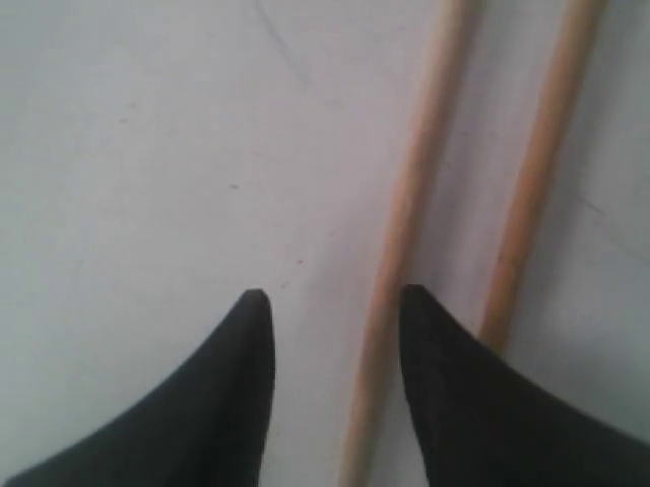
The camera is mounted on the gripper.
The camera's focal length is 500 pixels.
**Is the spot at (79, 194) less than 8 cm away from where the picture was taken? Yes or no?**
no

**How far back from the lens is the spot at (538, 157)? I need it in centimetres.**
Maybe 14 cm.

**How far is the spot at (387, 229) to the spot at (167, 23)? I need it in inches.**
The distance is about 3 in.

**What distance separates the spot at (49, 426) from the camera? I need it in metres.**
Approximately 0.18 m.

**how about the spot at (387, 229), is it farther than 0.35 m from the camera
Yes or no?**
no

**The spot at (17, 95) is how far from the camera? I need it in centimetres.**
The camera is 16 cm from the spot at (17, 95).

